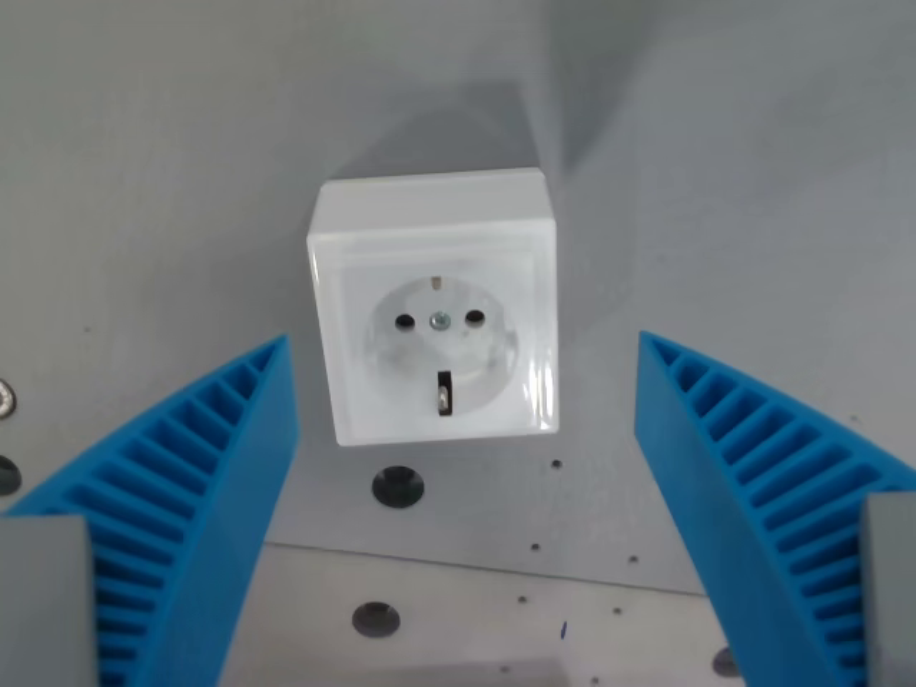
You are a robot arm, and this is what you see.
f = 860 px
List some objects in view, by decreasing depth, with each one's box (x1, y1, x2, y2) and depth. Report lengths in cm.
metal screw: [0, 379, 16, 419]; 28.2 cm
metal screw: [429, 311, 451, 331]; 23.6 cm
white electrical socket: [308, 169, 558, 445]; 23.0 cm

